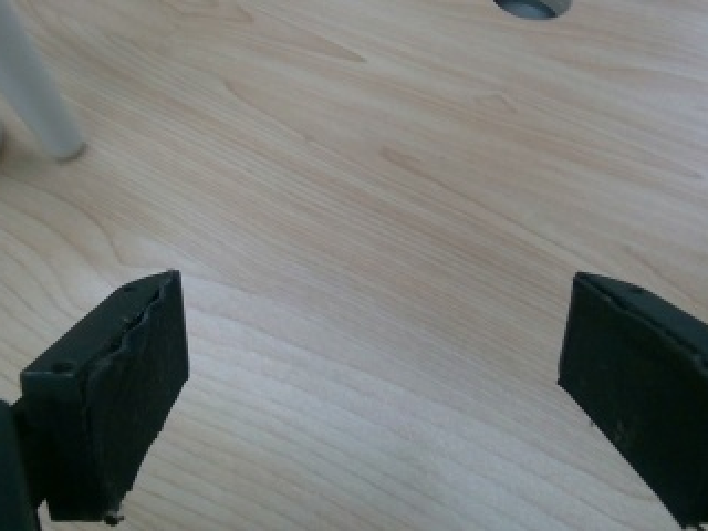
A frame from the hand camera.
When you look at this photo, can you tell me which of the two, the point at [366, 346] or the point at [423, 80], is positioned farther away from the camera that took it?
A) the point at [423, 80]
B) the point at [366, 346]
A

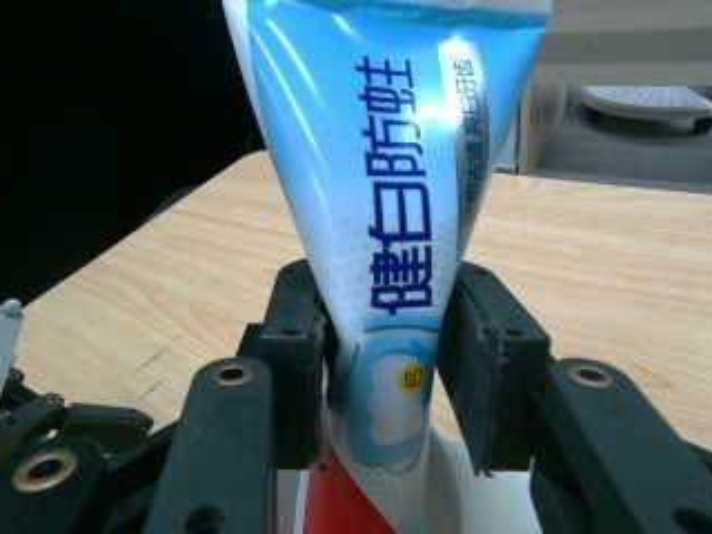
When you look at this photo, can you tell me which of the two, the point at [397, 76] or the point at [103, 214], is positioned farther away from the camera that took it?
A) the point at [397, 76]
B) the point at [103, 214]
B

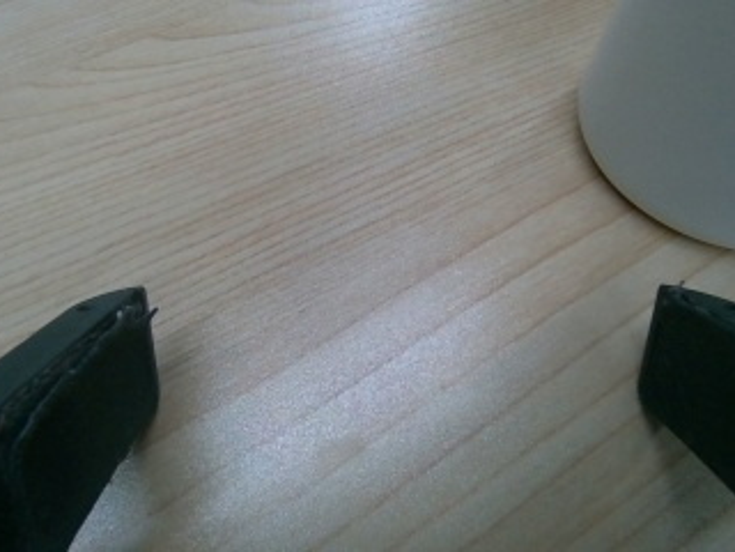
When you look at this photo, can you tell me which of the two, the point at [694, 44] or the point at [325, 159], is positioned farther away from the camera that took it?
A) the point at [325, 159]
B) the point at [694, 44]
A

